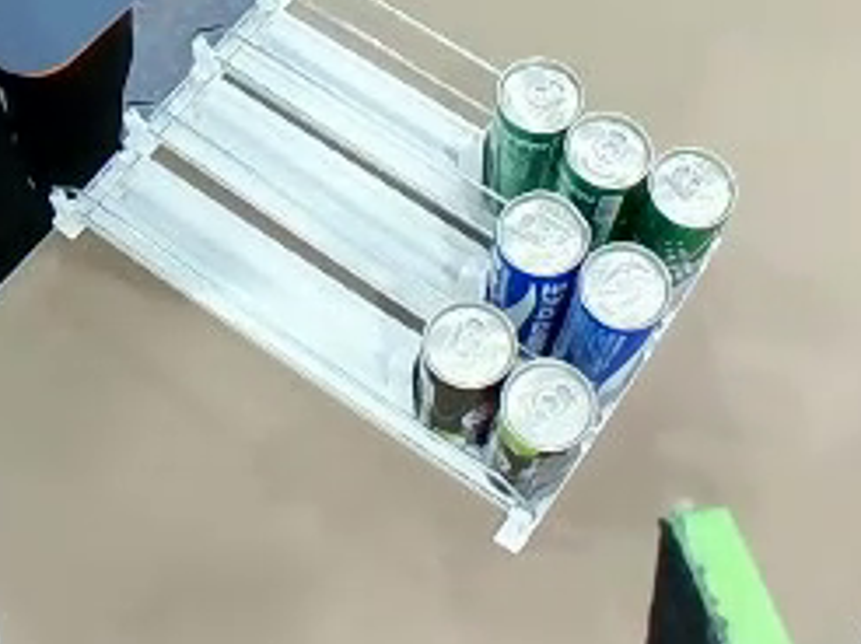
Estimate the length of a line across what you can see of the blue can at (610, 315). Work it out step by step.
Actual size ≈ 4.6 cm
Edge pixels: (576, 302), (654, 333)
Apparent size = √((654 − 576)² + (333 − 302)²) = 84 px
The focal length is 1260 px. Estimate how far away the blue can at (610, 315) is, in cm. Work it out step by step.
Distance = focal length × actual size / apparent size = 1260 × 4.6 / 84 = 69.0 cm
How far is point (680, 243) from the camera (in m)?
0.704
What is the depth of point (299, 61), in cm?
90.6
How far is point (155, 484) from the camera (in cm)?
76.6
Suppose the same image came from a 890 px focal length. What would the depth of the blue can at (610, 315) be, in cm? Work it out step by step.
Distance = focal length × actual size / apparent size = 890 × 4.6 / 84 = 48.7 cm
